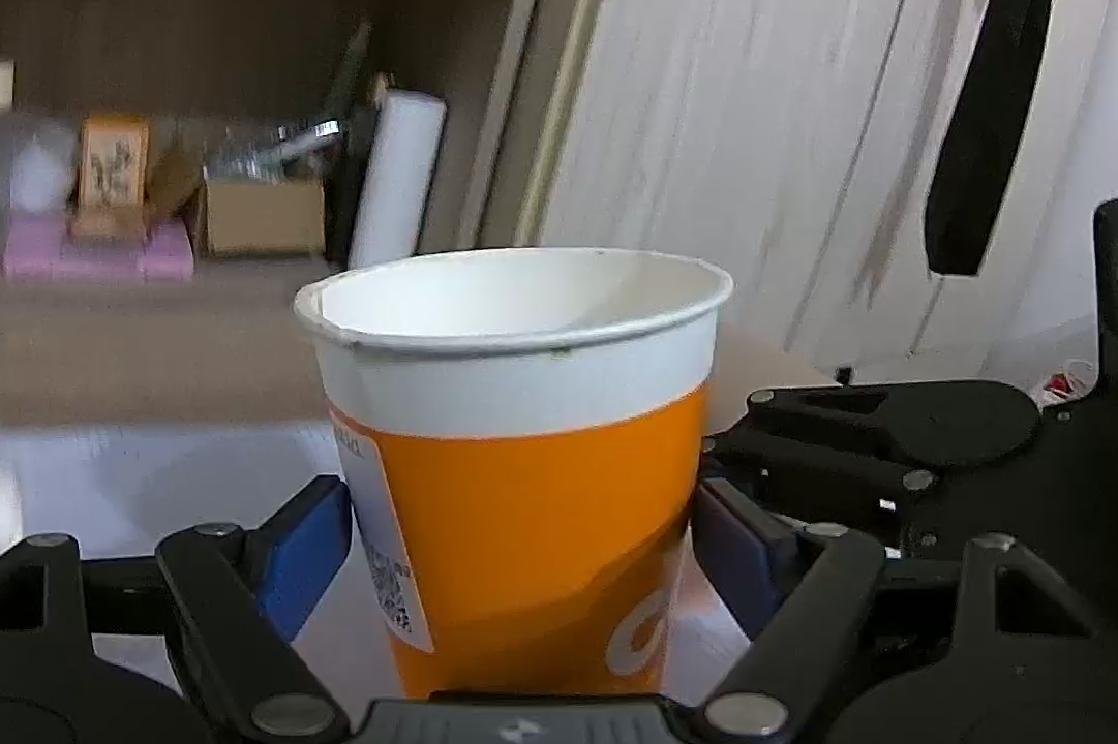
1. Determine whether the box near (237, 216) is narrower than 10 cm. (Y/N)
Y
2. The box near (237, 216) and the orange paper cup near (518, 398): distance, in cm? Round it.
About 64 cm, straight-line.
